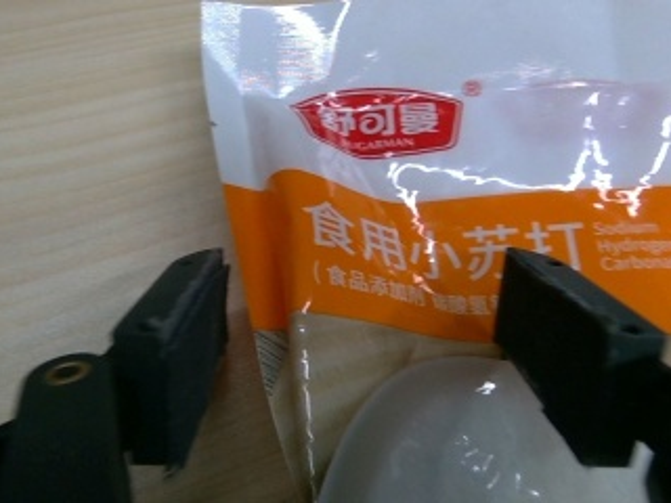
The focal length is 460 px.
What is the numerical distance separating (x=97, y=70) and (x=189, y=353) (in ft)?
0.373

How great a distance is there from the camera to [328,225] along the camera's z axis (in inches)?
4.03

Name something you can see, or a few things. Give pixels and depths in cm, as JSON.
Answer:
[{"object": "packet", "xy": [508, 210], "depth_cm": 11.5}]

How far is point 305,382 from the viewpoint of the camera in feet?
0.292

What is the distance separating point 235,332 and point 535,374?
0.214 feet

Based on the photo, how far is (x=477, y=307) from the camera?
0.312 ft

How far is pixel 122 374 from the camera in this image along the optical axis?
0.213ft

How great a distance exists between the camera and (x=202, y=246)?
0.127 meters

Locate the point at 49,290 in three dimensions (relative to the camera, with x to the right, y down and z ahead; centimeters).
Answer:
(-7.3, 1.0, 11.4)

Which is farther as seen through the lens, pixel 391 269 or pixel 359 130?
pixel 359 130

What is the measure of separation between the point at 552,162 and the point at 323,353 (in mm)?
90

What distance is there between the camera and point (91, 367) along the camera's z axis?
63 millimetres

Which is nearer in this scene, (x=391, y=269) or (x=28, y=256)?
(x=391, y=269)

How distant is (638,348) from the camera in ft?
0.210

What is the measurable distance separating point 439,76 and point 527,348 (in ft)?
0.293

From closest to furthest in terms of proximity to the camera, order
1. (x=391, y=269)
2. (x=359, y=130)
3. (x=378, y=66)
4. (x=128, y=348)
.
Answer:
1. (x=128, y=348)
2. (x=391, y=269)
3. (x=359, y=130)
4. (x=378, y=66)

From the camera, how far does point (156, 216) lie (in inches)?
5.00

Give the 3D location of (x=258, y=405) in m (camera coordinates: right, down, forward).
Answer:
(-0.019, 0.039, 0.114)
